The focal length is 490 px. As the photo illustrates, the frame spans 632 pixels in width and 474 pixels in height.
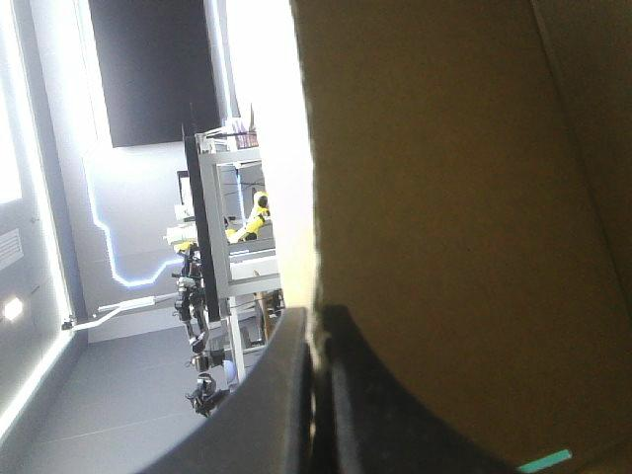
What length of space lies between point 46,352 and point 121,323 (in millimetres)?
908

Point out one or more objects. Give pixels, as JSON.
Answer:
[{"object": "board", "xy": [444, 197]}]

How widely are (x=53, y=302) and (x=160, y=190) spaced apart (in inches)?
56.55

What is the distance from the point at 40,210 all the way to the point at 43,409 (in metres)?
1.732

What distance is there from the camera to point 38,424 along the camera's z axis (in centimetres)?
400.6

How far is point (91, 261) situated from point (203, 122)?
70.00 inches

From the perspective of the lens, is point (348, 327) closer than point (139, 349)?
Yes

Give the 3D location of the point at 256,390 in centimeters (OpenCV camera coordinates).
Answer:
(-0.9, 2.9, 8.0)

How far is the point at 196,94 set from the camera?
4796 mm

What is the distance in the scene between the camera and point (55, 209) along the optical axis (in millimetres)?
4629

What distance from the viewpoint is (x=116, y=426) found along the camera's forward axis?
391.7cm

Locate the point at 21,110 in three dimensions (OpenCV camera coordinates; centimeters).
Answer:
(-257.5, -90.9, 437.1)

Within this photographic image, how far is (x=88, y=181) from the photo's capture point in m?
4.797

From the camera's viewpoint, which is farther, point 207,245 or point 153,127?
point 153,127

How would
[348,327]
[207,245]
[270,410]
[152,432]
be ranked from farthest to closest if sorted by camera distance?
[152,432], [207,245], [348,327], [270,410]

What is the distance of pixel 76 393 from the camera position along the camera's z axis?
433.4 cm

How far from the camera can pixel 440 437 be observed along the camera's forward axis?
0.065 metres

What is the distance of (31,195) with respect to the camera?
176.11 inches
